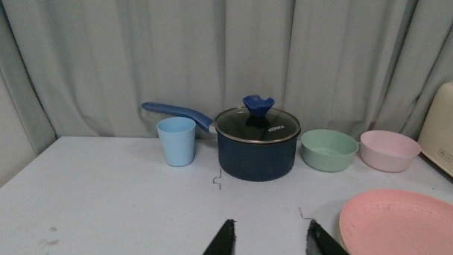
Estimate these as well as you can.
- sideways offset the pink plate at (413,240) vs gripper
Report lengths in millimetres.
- Probably 250 millimetres to the right.
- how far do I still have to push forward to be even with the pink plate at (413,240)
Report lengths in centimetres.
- About 24.0 centimetres.
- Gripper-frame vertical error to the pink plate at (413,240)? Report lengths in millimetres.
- It's 252 millimetres down.
